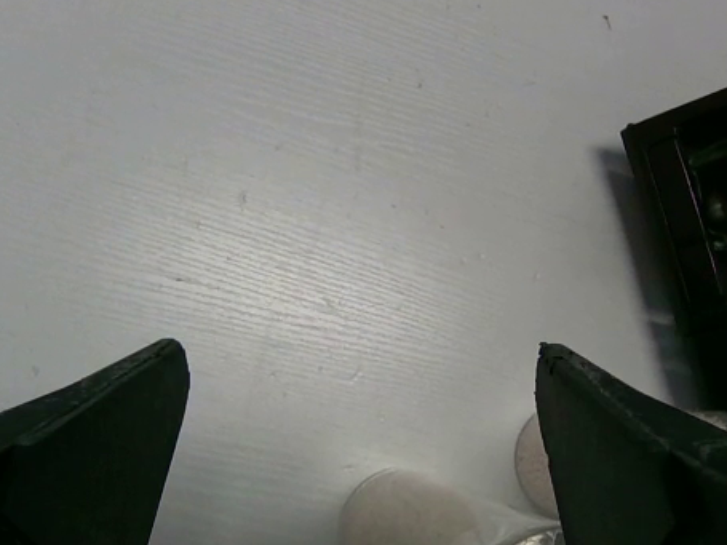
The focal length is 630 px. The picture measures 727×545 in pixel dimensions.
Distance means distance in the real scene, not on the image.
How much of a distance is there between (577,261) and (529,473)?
0.124 metres

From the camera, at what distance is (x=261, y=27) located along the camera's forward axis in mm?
338

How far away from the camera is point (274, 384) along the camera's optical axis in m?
0.307

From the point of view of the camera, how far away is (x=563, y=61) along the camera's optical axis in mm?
382

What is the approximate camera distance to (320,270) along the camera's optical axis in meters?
0.322

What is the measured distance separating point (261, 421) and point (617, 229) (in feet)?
0.768

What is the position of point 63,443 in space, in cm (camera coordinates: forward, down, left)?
(9.3, 2.5, 4.4)

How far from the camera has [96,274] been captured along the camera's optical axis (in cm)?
29.6

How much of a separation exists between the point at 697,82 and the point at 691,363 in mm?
187

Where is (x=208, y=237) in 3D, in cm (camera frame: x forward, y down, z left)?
(31.2, -1.7, 7.6)

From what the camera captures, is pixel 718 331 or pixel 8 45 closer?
pixel 8 45

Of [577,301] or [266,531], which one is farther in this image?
[577,301]

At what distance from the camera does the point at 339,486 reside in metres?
0.306

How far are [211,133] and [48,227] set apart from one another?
89 mm

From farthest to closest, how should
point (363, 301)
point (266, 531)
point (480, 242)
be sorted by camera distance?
point (480, 242), point (363, 301), point (266, 531)

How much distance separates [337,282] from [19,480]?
245 millimetres

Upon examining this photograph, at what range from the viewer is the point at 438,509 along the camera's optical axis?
0.750 feet

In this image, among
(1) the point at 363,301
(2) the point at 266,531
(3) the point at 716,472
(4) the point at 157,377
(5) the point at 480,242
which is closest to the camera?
(3) the point at 716,472

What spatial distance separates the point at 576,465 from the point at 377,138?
0.835ft

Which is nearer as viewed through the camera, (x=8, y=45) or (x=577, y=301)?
(x=8, y=45)

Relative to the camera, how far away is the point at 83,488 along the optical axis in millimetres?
99

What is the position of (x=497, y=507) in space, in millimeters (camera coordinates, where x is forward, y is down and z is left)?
(214, 81, -47)

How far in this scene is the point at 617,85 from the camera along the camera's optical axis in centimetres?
38.9
